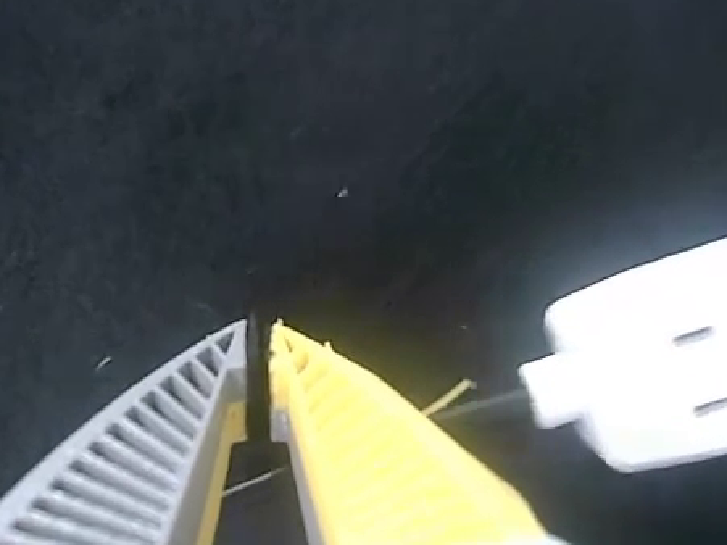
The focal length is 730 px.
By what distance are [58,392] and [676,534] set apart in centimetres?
11.9

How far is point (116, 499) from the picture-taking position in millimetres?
87

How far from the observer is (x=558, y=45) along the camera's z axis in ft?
0.457

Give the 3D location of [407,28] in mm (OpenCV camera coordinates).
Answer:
(8, -45, 135)

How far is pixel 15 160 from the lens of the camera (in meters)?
0.126

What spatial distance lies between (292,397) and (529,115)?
7.0 centimetres

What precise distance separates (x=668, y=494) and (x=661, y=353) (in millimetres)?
36

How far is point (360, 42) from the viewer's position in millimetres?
134

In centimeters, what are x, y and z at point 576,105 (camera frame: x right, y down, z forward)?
(4.0, -3.2, 14.0)

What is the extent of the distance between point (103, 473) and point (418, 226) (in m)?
0.071

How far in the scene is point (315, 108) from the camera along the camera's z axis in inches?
5.25

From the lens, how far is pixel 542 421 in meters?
0.132

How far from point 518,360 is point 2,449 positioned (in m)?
0.095

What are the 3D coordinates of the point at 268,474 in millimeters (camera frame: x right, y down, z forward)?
(-17, 37, 136)

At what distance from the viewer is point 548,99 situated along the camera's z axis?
0.140m

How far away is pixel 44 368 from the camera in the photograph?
12.9cm

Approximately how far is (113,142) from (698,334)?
4.16 inches

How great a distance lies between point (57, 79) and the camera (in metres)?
0.126
